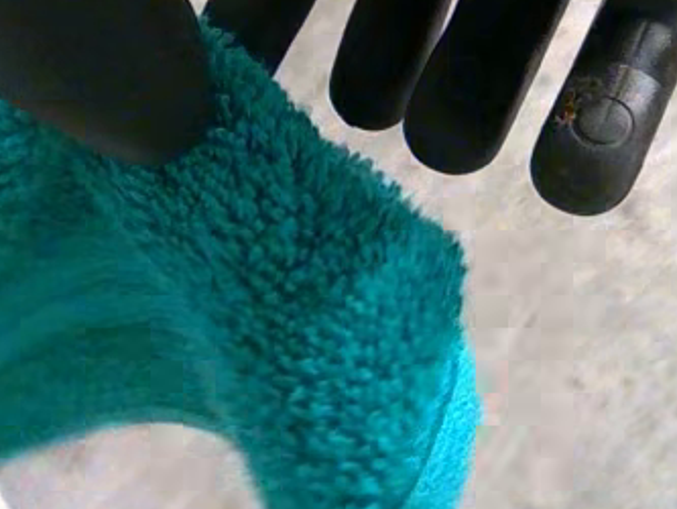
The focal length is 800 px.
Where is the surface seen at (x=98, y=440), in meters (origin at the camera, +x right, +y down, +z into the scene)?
(-0.198, 0.153, 0.676)

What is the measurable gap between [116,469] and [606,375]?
0.404 meters

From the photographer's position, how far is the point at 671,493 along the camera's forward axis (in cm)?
63.1

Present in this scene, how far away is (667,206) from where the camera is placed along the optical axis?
0.650m

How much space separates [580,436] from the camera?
641 mm

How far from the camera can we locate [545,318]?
65.1cm

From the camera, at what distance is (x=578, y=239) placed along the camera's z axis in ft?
2.145

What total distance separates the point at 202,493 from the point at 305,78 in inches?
14.02

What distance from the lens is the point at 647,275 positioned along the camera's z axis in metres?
0.647

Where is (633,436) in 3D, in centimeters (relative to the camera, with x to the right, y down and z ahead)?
(23.0, 14.1, 63.7)

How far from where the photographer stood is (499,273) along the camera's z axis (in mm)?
657

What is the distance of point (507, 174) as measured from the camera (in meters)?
0.664

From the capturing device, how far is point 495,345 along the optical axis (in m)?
0.653

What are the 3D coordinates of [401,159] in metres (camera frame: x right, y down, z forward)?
(0.053, -0.080, 0.673)
